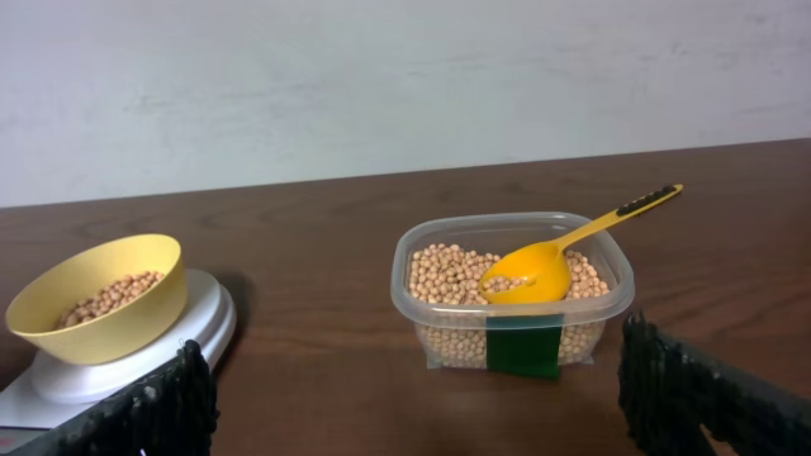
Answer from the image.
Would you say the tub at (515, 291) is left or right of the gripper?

Right

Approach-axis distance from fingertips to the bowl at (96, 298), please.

Approx. 8.4 inches

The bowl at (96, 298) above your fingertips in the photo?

Yes

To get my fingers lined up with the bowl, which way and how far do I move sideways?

10.2 inches to the left

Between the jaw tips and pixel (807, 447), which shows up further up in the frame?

The jaw tips

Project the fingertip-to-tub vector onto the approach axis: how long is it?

Approx. 6.4 inches

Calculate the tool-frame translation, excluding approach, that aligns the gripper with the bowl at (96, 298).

10.2 inches to the left; 5.0 inches down

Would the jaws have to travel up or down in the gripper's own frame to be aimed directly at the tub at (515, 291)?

Down

